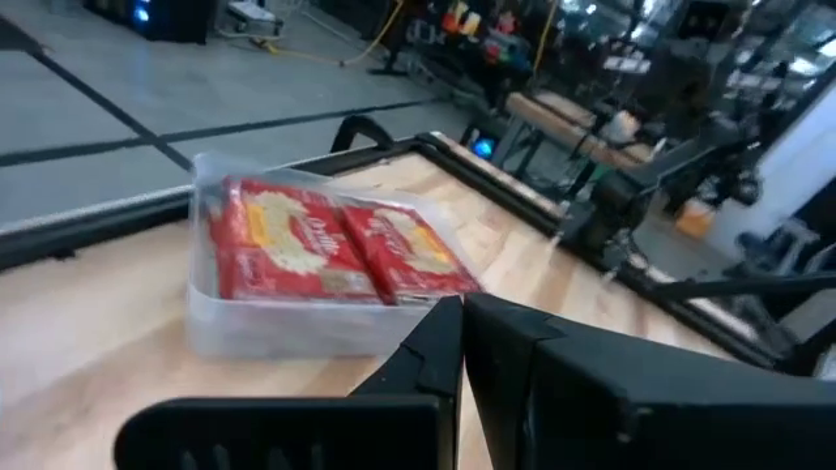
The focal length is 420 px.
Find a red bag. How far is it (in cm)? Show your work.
Location: (285, 255)
Opposite edges: (213, 238), (348, 242)
Size in pixels = √((348 − 213)² + (242 − 238)²) = 135 px
True size ≈ 10.6 cm
Distance = focal length × true size / size in pixels = 420 × 10.6 / 135 = 33.0 cm
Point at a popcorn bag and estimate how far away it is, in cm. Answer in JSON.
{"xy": [329, 261], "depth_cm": 32.8}
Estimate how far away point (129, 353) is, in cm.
27.8
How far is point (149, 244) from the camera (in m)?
0.35
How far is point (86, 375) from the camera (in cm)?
25.7
